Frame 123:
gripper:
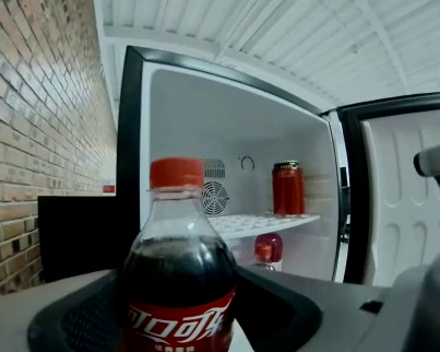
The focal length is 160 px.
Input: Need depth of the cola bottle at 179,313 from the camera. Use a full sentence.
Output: The camera's distance to the cola bottle at 179,313 comes out to 0.067m.
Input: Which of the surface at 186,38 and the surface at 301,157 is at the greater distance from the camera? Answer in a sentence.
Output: Between the surface at 301,157 and the surface at 186,38, the one that lies farther from the camera is the surface at 186,38.
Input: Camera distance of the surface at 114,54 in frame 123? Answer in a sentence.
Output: The surface at 114,54 in frame 123 lies at roughly 1.474m from the camera.
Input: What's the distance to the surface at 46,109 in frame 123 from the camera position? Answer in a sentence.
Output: The camera sees the surface at 46,109 in frame 123 at a depth of 0.422m.
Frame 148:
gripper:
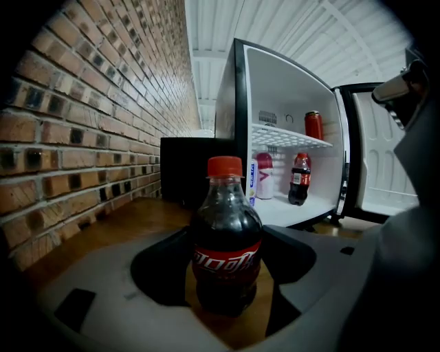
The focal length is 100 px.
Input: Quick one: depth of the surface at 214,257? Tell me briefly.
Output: Measured from the camera, the surface at 214,257 is 0.084m away.
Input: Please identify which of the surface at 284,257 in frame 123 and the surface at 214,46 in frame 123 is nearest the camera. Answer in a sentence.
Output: The nearer to the camera, of the surface at 284,257 in frame 123 and the surface at 214,46 in frame 123, is the surface at 284,257 in frame 123.
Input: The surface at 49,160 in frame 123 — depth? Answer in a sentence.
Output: The range from the camera to the surface at 49,160 in frame 123 is 0.487m.
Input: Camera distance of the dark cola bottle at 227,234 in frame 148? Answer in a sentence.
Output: Looking through the camera, the dark cola bottle at 227,234 in frame 148 is about 0.083m away.
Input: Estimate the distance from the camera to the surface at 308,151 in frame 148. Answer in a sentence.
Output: From the lens, the surface at 308,151 in frame 148 is about 0.345m away.
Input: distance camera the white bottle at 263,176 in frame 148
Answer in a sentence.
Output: As far as I can tell, the white bottle at 263,176 in frame 148 is 0.323m from the camera.
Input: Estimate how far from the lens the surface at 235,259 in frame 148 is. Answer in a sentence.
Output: Seen from the camera, the surface at 235,259 in frame 148 lies at a depth of 0.082m.
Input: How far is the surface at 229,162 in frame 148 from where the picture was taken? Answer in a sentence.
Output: The estimated depth of the surface at 229,162 in frame 148 from the camera is 0.101m.
